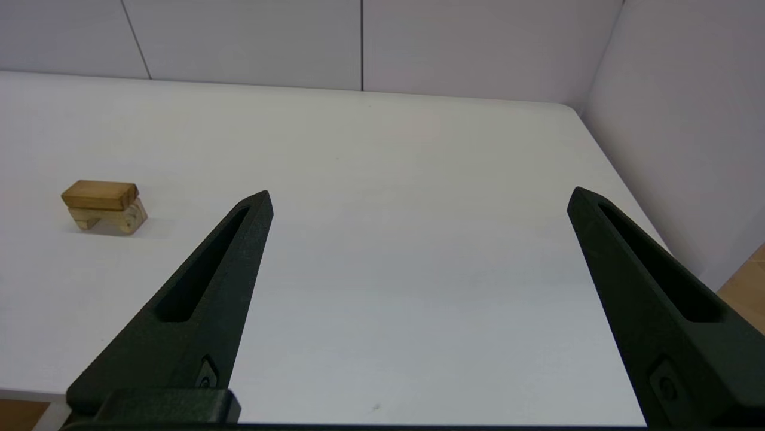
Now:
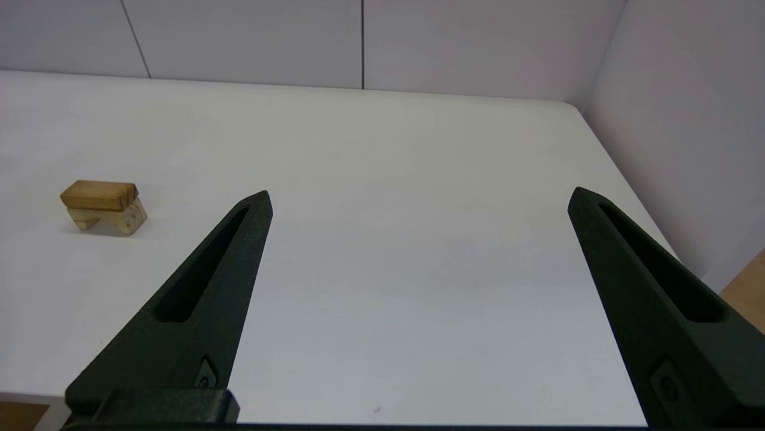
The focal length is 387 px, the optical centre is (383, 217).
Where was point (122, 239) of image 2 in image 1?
[122, 238]
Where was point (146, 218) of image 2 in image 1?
[146, 217]
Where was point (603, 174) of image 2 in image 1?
[601, 176]
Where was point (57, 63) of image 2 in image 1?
[57, 63]
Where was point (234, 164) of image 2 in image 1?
[234, 165]
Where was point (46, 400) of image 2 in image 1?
[47, 398]
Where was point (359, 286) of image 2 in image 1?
[358, 286]
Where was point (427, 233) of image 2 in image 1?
[426, 233]
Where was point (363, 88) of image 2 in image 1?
[362, 90]
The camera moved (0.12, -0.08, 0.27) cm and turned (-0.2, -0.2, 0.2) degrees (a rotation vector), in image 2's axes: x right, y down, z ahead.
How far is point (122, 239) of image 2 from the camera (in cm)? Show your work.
In image 1: (122, 238)
Lens distortion: small
With the camera's turn undone = (122, 238) rotated by (0.2, 0.2, -0.2) degrees = (124, 238)
Disparity in x = 124 - 122 = 2 px, too small to triangulate
Depth by eye: about 42.2 cm
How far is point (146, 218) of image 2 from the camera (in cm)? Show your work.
In image 1: (146, 217)
Lens distortion: small
With the camera's turn undone = (146, 217) rotated by (0.2, 0.2, -0.2) degrees = (148, 216)
Disparity in x = 148 - 146 = 2 px, too small to triangulate
Depth by eye: about 44.7 cm
